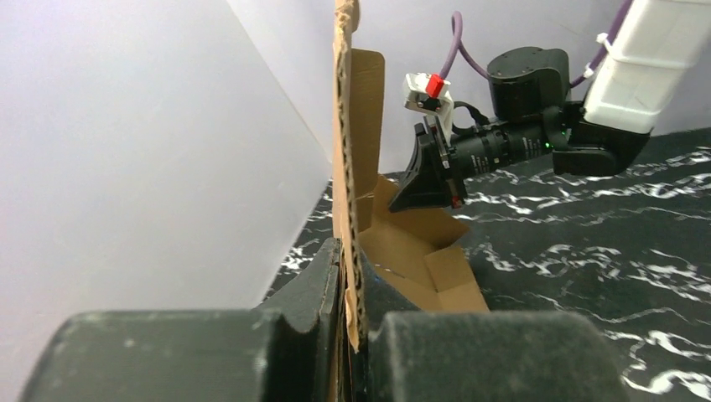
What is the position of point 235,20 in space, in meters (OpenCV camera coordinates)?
(-0.224, -0.364, 0.709)

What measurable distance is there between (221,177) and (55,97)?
26.5cm

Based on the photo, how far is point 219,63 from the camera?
26.68 inches

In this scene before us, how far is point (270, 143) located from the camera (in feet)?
2.53

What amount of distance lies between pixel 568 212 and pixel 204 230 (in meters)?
0.59

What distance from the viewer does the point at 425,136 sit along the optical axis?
40.8 cm

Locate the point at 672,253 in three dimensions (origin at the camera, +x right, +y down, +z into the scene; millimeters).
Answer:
(380, 57, 419)

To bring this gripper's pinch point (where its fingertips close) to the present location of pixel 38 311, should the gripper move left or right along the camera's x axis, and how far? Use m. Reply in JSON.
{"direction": "left", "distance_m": 0.382}

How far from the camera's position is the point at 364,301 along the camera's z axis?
0.08 meters

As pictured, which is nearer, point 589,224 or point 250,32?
point 589,224

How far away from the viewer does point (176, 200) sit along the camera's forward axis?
0.60m

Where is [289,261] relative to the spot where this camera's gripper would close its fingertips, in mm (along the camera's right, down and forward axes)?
(-121, 102, 609)

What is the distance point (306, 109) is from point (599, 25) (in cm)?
55.1

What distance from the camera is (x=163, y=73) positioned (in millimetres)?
593

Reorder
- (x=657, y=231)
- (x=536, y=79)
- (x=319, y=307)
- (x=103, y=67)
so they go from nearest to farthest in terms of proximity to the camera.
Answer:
(x=319, y=307) < (x=536, y=79) < (x=657, y=231) < (x=103, y=67)

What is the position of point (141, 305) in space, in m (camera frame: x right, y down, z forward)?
(-0.312, 0.152, 0.540)

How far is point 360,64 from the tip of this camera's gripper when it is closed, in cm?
22.6

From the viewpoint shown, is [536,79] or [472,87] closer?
[536,79]

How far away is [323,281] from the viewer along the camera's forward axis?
0.10 m

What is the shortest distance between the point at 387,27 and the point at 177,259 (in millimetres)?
524

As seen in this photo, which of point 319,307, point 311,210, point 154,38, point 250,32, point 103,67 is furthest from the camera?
point 311,210

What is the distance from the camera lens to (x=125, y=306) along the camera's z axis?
523mm

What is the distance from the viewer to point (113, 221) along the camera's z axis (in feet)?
1.71

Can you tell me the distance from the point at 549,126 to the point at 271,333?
40.3 cm

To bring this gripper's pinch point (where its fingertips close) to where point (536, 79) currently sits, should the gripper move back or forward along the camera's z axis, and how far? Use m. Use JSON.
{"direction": "forward", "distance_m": 0.189}

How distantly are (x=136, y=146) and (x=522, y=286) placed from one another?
59.7 cm
